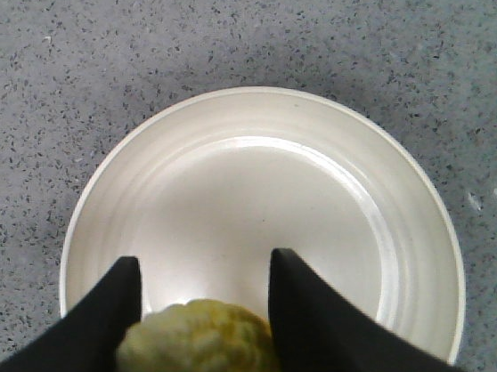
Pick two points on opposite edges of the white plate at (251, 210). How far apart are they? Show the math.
Real size ≈ 18.4 cm
Opposite edges: (83, 190), (455, 236)
Size in the image = √((455 - 83)² + (236 - 190)²) = 375 px
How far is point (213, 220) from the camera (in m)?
0.243
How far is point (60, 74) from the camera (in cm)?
26.5
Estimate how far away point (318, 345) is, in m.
0.079
